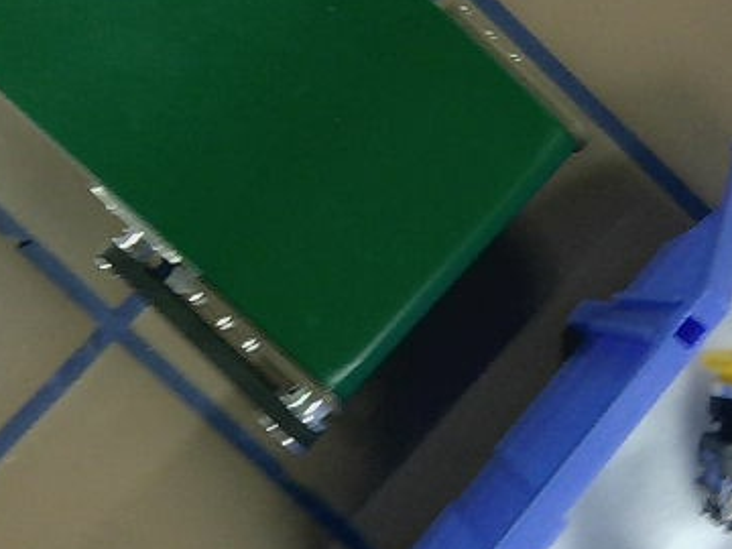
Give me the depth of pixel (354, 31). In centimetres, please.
38.6 cm
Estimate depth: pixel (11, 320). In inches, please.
17.7 in
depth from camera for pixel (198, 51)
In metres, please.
0.385 m
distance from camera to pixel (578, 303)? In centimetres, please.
46.1 cm
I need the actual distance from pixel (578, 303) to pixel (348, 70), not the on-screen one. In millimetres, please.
166 mm
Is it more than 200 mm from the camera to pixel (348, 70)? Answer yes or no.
Yes
